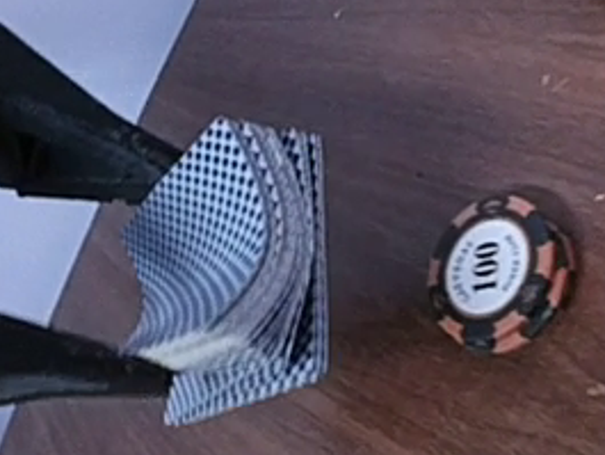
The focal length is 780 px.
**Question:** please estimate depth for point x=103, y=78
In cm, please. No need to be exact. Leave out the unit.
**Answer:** 47

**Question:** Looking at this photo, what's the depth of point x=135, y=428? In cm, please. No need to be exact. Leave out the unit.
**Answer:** 32

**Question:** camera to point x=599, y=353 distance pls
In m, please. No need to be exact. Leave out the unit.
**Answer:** 0.18

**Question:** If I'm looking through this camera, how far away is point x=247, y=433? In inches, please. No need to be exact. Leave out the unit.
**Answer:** 10

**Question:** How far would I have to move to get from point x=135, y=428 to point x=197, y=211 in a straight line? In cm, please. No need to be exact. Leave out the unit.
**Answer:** 17

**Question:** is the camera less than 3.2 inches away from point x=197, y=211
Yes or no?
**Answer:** No

